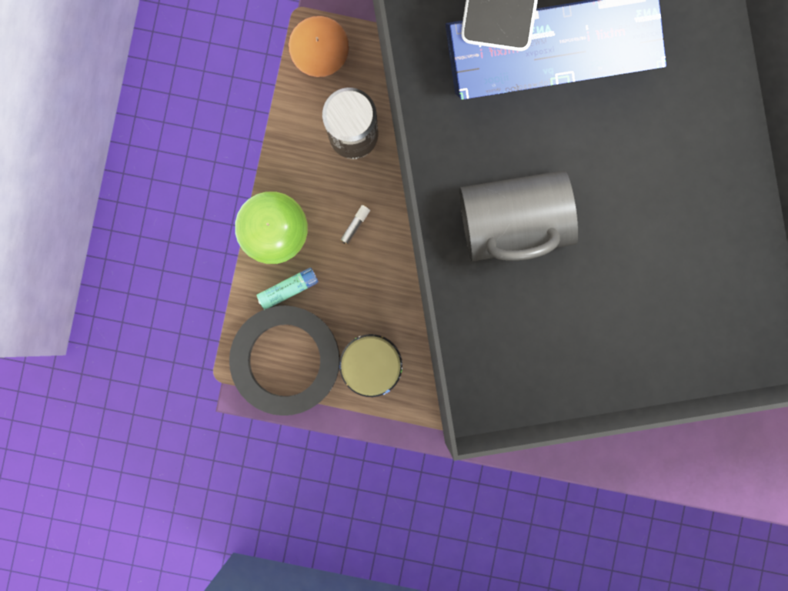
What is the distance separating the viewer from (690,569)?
213.2 centimetres

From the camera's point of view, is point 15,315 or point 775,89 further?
point 15,315

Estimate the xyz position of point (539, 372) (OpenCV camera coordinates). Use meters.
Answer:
(0.155, 0.082, 1.452)

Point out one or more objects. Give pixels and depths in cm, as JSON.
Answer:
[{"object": "battery", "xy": [287, 288], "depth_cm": 143.8}]

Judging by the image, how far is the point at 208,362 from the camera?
214.4cm

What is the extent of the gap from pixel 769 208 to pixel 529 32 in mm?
328

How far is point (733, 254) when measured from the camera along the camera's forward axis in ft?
4.78

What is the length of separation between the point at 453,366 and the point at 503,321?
0.237ft

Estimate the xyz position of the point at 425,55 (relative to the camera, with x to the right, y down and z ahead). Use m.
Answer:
(0.034, -0.258, 1.464)

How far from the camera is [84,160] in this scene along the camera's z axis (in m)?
2.02

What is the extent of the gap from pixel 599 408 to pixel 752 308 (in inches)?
7.68

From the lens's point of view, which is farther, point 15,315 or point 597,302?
point 15,315

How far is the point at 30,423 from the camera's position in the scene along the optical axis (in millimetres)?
2140

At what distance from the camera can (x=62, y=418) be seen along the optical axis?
84.27 inches

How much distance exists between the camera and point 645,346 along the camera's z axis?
145.3 centimetres

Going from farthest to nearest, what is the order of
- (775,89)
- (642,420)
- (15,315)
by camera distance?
(15,315)
(775,89)
(642,420)

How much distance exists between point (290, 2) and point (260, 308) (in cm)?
85.5

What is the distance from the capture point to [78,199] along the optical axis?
2033 millimetres
